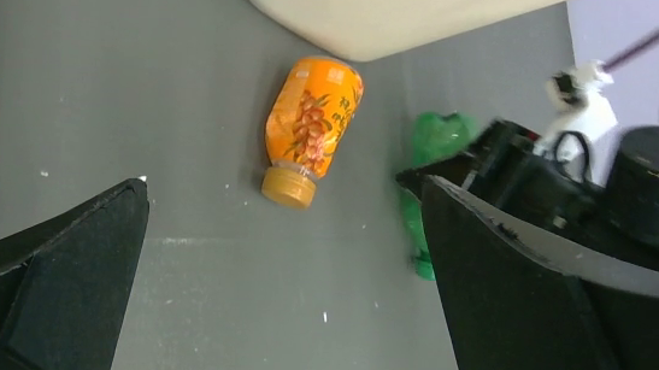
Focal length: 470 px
After an up-down flip of the picture, where would the orange bottle @ 315,107 sit relative to the green bottle @ 440,135: left or right?

Left

Which way do you tap the green bottle @ 440,135, left or right in this view, to open the gap between it and the orange bottle @ 315,107?

Right

